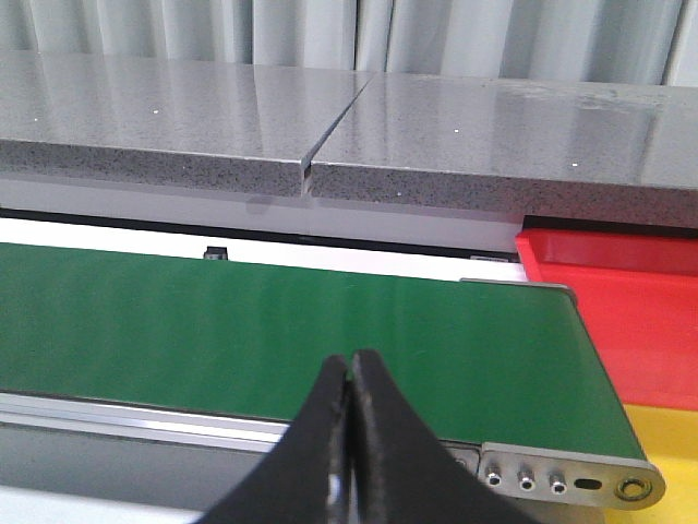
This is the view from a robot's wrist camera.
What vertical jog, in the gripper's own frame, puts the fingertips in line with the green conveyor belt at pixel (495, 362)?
94 mm down.
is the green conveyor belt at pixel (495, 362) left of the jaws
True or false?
false
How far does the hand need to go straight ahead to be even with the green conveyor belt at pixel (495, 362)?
159 mm.
